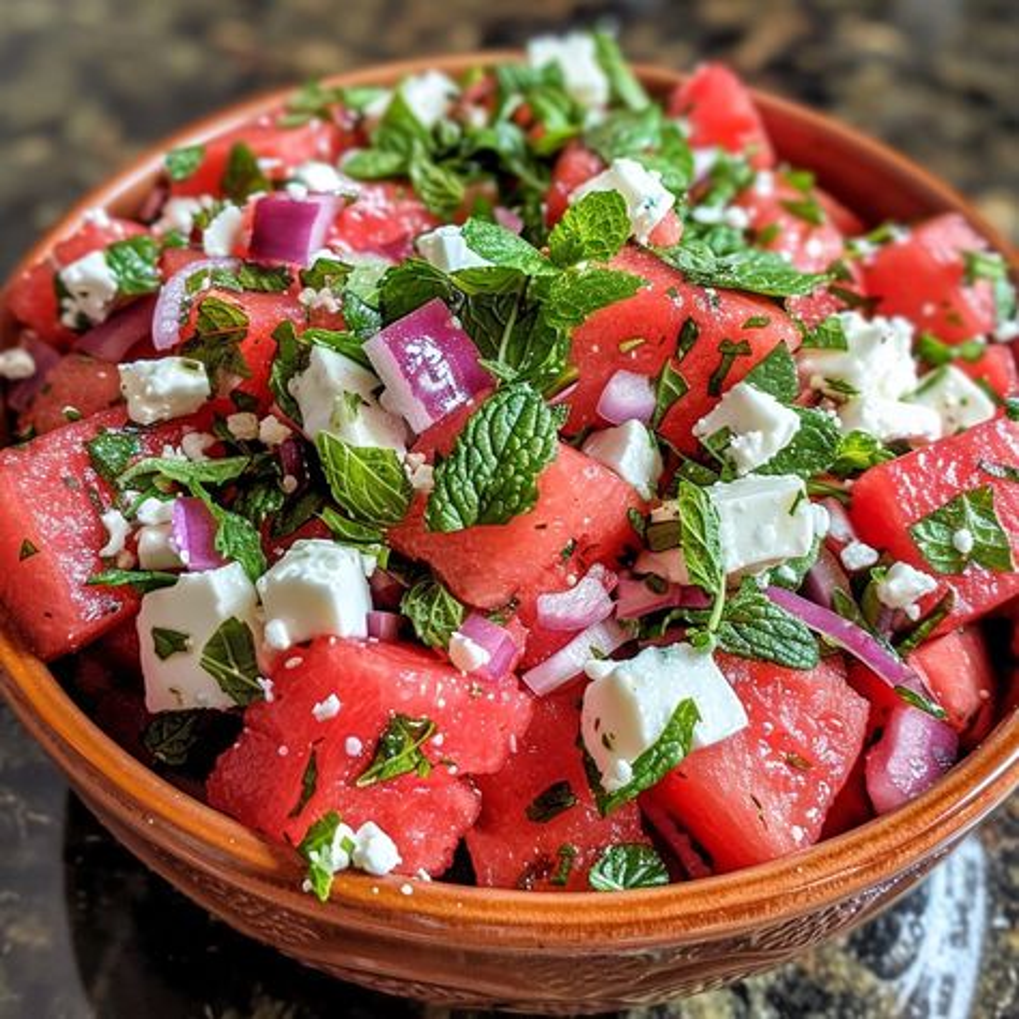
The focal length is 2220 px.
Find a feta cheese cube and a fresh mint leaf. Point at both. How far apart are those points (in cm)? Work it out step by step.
Feta cheese cube: pixel (652, 706), depth ~ 32.0 cm
Fresh mint leaf: pixel (495, 463), depth ~ 32.5 cm
Gap in the image plane ~ 4.2 cm
Depth gap = 32.5 - 32.0 = 0.5 cm
Straight-line distance = sqrt(gap in the image plane**2 + depth gap**2) = sqrt(4.2**2 + 0.5**2) = 4.2 cm
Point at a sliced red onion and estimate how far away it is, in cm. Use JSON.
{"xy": [426, 366], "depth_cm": 33.8}
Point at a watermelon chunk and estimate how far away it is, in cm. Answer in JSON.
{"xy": [355, 742], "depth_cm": 31.7}
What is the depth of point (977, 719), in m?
0.355
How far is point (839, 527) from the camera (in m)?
0.351
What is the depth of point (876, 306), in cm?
41.1
